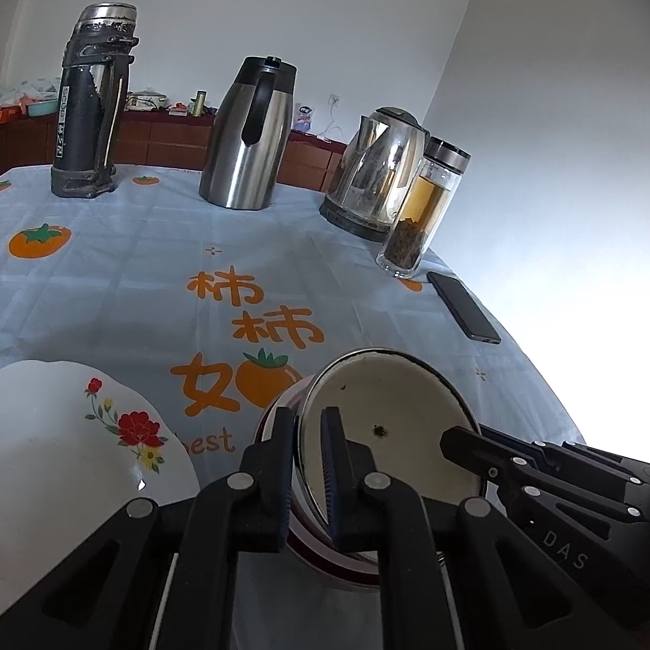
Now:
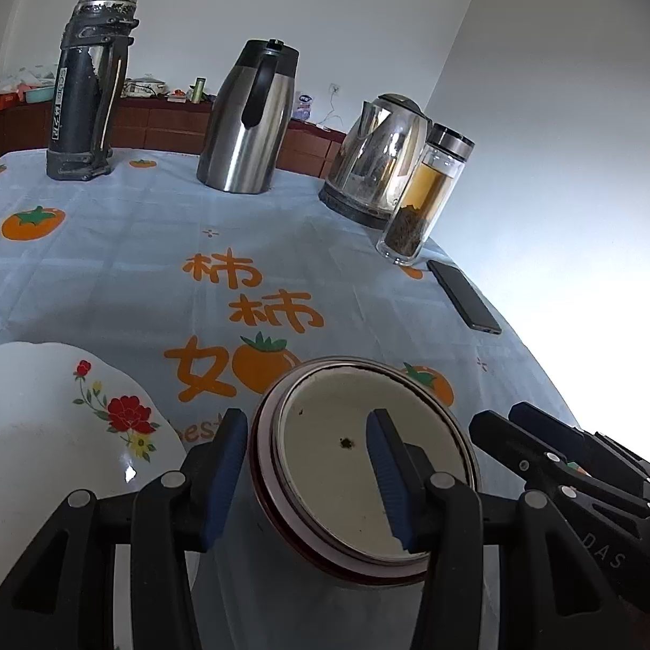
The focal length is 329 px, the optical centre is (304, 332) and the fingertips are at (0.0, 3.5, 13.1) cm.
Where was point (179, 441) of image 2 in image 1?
[186, 454]
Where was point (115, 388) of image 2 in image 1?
[125, 404]
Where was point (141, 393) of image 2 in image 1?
[149, 409]
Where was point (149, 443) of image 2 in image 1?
[158, 455]
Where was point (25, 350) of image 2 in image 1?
[38, 368]
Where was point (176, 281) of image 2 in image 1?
[180, 299]
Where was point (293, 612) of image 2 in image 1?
[294, 613]
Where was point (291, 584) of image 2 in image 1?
[292, 587]
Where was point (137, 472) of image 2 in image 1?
[146, 483]
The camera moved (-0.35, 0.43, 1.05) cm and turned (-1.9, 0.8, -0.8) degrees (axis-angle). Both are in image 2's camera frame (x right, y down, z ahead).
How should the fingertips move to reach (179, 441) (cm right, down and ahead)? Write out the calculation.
In image 1: (186, 454)
Lens distortion: too large to triangulate
Depth by eye ≈ 13.5 cm
Right of the camera ≈ -5.7 cm
Down from the camera ≈ 4.9 cm
From the fingertips = (right, down, depth) − fingertips = (-5.7, 4.9, 13.5) − (0.0, 3.5, 13.1) = (-5.7, 1.4, 0.4) cm
Is that point where the fingertips would close? no
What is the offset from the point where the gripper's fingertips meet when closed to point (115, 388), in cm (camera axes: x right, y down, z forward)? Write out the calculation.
In image 1: (125, 404)
Lens distortion: too large to triangulate
Depth by eye ≈ 14.5 cm
Right of the camera ≈ -9.6 cm
Down from the camera ≈ 2.8 cm
From the fingertips = (right, down, depth) − fingertips = (-9.6, 2.8, 14.5) − (0.0, 3.5, 13.1) = (-9.6, -0.7, 1.4) cm
Is that point where the fingertips would close? no
